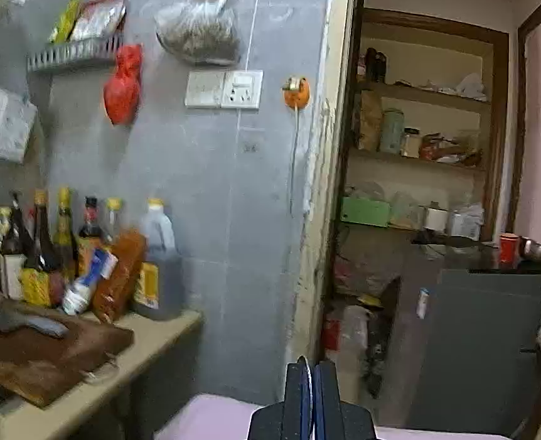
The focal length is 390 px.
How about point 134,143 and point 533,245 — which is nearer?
point 134,143

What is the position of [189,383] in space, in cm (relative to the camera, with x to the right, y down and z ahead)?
(-20.8, 40.0, 88.9)

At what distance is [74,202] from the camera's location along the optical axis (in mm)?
927

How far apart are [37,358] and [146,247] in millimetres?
345

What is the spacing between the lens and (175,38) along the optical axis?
74.3 centimetres

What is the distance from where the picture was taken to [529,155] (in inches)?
60.18

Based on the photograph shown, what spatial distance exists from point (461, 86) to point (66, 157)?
75.18 inches

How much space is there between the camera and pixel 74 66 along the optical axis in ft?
2.825

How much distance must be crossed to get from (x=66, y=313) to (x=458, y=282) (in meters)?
1.072

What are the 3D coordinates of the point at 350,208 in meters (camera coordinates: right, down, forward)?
(0.403, -0.064, 1.932)

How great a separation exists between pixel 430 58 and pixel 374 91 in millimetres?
418

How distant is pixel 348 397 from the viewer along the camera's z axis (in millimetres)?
1711

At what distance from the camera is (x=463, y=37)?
1.796 metres

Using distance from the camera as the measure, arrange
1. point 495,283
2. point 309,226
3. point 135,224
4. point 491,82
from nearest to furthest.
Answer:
point 309,226 < point 135,224 < point 495,283 < point 491,82

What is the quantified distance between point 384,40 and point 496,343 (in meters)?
1.748

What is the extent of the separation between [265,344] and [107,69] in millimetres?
799

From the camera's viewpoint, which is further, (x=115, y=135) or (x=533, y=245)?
(x=533, y=245)

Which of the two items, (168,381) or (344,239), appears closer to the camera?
(168,381)

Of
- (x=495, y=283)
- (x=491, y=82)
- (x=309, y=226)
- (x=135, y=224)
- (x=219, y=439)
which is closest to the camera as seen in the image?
(x=219, y=439)

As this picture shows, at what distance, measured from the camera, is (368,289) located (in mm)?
1959

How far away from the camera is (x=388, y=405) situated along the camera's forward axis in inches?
55.69

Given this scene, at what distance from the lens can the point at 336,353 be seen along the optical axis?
1699 mm

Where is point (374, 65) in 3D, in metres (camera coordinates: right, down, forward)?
(0.548, -0.866, 1.957)
